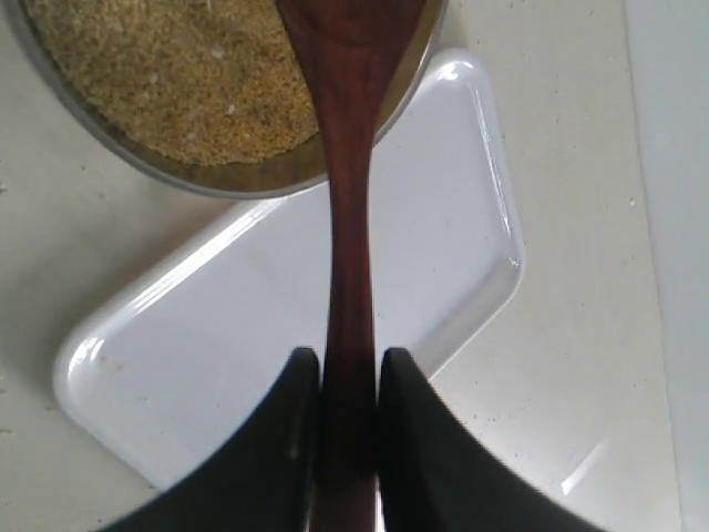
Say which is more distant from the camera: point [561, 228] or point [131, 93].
It would be point [561, 228].
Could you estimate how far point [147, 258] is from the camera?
Looks like 9.2 inches.
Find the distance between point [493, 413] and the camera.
Close to 18.3 inches.
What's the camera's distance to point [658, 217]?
Depth: 19.5 inches.
